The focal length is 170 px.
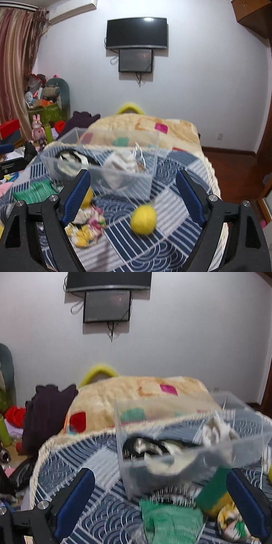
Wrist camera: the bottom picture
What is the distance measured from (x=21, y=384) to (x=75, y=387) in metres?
1.022

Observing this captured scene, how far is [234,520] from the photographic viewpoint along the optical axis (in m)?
0.140

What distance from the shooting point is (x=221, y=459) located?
212 mm

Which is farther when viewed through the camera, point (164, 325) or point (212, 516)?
point (164, 325)

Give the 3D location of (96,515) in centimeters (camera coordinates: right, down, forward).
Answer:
(-6.0, 14.5, 19.6)

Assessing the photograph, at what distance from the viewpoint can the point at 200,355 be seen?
163.6 centimetres

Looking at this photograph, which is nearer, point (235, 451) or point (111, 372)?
point (235, 451)

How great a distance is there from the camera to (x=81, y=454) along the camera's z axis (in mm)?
308

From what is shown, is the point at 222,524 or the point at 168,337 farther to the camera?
the point at 168,337

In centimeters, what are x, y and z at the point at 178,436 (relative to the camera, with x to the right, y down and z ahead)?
(8.5, 5.9, 33.2)

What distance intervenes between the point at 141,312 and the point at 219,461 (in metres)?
1.497

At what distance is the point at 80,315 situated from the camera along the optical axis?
128.4 centimetres

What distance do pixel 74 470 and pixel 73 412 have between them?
1.420ft

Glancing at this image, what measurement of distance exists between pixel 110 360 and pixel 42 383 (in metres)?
0.709

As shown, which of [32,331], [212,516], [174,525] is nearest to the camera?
[174,525]

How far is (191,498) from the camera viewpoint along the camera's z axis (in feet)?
0.649

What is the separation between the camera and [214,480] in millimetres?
178

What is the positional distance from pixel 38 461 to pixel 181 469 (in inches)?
11.87

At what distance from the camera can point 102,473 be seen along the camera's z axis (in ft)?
0.867

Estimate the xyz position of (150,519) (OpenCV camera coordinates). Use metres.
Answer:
(0.011, 0.117, 0.149)

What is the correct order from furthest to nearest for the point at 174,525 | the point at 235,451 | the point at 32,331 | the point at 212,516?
the point at 32,331 > the point at 235,451 > the point at 212,516 > the point at 174,525

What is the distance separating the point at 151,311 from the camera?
4.515 ft

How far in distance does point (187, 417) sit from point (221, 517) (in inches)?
9.84
